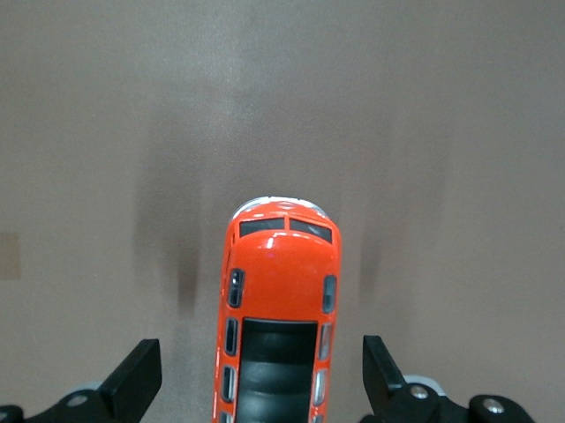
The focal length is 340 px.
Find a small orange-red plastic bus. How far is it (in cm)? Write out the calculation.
Position in the image: (283, 242)
Endpoints: (219, 308), (336, 315)
Apparent size = √((336 − 219)² + (315 − 308)²) = 117 px
Real size ≈ 4.3 cm
Distance from the camera = focal length × real size / apparent size = 340 × 4.3 / 117 = 12.5 cm
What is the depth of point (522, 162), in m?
0.18
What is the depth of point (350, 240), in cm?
17.2
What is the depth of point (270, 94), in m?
0.17
